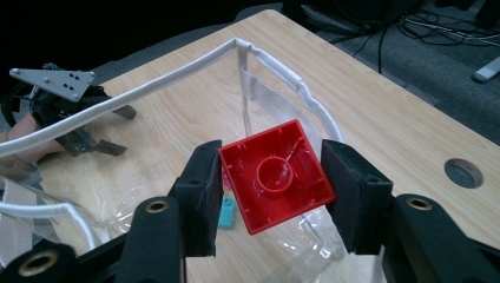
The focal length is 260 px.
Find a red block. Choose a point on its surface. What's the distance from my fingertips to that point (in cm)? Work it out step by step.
Where the fingertips would meet: at (269, 161), depth ≈ 11.2 cm
Red block: at (276, 177), depth ≈ 9.7 cm
Ahead = object depth - fingertip depth = 9.7 - 11.2 = -1.5 cm
Right of the fingertips ≈ 0.1 cm
Down from the fingertips ≈ 0.5 cm
Distance = √(ahead² + right² + down²) = √((-1.5)² + 0.1² + 0.5²) = 1.6 cm
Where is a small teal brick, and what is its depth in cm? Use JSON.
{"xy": [227, 218], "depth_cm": 33.0}
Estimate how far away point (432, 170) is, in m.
0.374
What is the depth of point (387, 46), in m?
1.591
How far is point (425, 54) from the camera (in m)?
1.526
